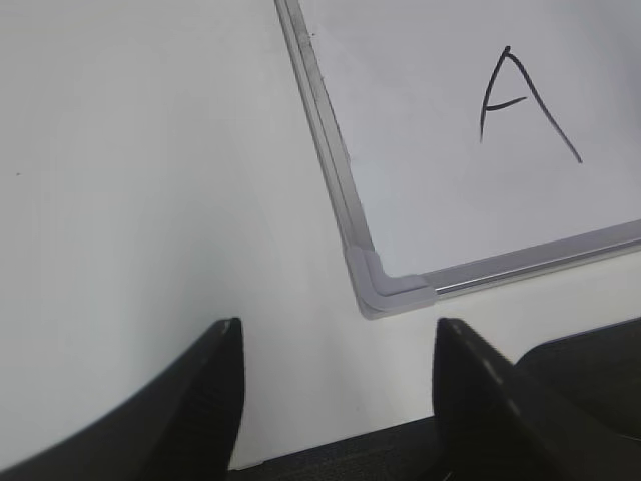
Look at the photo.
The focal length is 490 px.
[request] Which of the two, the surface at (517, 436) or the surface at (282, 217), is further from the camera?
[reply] the surface at (282, 217)
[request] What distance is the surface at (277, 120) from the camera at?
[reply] approximately 0.39 m
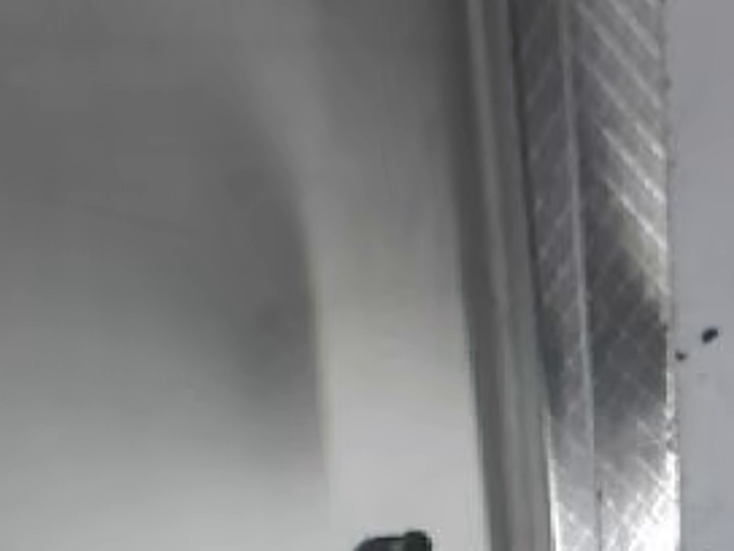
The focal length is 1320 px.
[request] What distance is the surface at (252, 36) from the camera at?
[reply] approximately 0.13 m
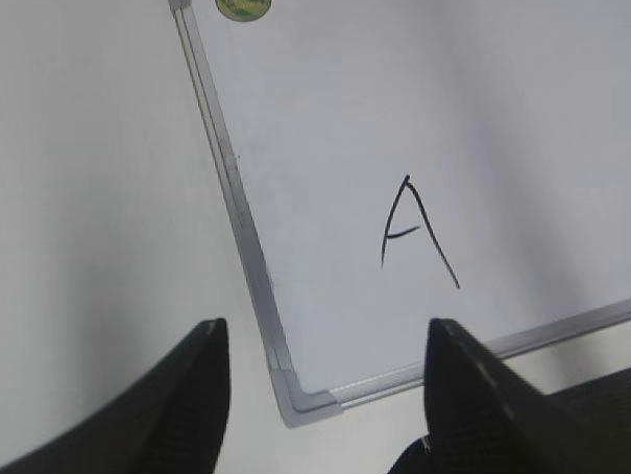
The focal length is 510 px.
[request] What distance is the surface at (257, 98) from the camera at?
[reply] approximately 0.48 m
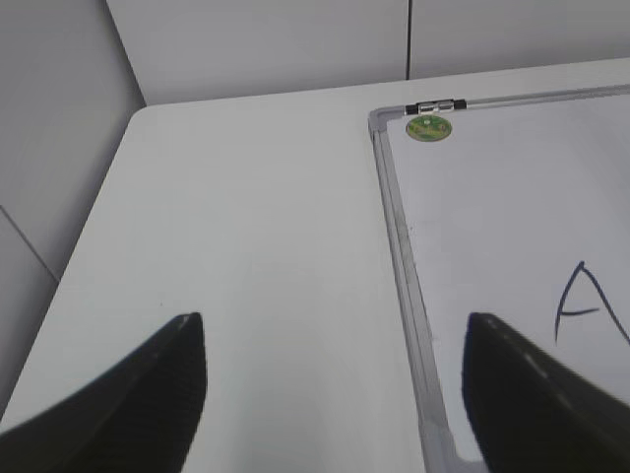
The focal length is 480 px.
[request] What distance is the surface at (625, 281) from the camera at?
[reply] approximately 0.42 m
